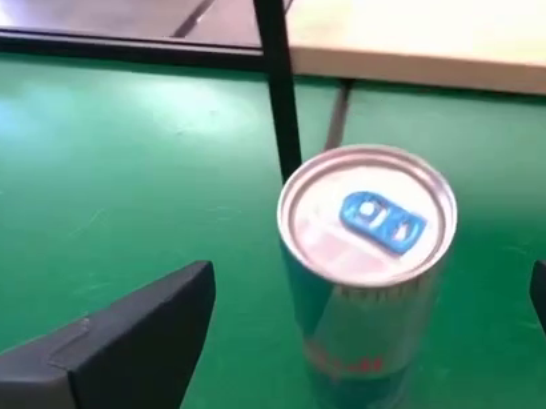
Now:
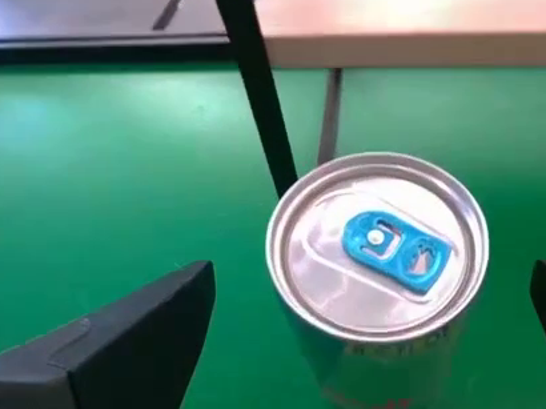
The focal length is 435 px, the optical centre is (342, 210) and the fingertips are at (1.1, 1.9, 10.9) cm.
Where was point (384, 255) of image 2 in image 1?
[372, 224]
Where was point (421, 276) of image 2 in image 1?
[401, 241]
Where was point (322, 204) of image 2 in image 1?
[325, 182]
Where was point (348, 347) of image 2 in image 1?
[336, 289]
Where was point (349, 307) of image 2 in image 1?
[340, 259]
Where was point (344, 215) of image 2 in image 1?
[342, 192]
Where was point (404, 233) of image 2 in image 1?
[389, 209]
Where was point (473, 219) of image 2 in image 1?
[445, 200]
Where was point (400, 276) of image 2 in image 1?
[383, 240]
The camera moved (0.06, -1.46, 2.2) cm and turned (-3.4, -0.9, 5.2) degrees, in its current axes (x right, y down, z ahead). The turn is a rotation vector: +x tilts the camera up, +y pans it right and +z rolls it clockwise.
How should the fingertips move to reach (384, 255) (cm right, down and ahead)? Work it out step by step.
Same point in image 1: (372, 224)
Lens distortion: small
Without the rotation = (372, 224) rotated by (3.4, 0.9, -5.2) degrees = (379, 195)
Shift in y = 195 − 255 = -60 px
Pixels from centre = 195 − 210 = -15 px
Depth = (focal length × move down − pixels from centre × move ahead) ÷ shift = (435 × (-1.46) − (-15) × 2.2) ÷ (-60) = (-635.1 − (-33)) ÷ (-60) = -602.1 ÷ (-60) = 10.0 cm
Right of the camera = (x − centre x) × depth ÷ focal length = (384 − 342) × 10.0 ÷ 435 = 1.0 cm
Down from the camera = (y − centre y) × depth ÷ focal length = (255 − 210) × 10.0 ÷ 435 = 1.0 cm
Offset = (right, down, depth) − fingertips = (1.0, 1.0, 10.0) − (1.1, 1.9, 10.9) = (-0.1, -0.9, -0.9) cm
Between the fingers? maybe
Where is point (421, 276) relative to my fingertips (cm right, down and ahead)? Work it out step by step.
Same point in image 1: (401, 241)
Lens distortion: small
Without the rotation = (401, 241) rotated by (3.4, 0.9, -5.2) degrees = (409, 209)
Shift in y = 209 − 276 = -67 px
Pixels from centre = 209 − 210 = -1 px
Depth = (focal length × move down − pixels from centre × move ahead) ÷ shift = (435 × (-1.46) − (-1) × 2.2) ÷ (-67) = (-635.1 − (-2.2)) ÷ (-67) = -632.9 ÷ (-67) = 9.4 cm
Right of the camera = (x − centre x) × depth ÷ focal length = (421 − 342) × 9.4 ÷ 435 = 1.7 cm
Down from the camera = (y − centre y) × depth ÷ focal length = (276 − 210) × 9.4 ÷ 435 = 1.4 cm
Offset = (right, down, depth) − fingertips = (1.7, 1.4, 9.4) − (1.1, 1.9, 10.9) = (0.6, -0.5, -1.5) cm
Between the fingers? yes
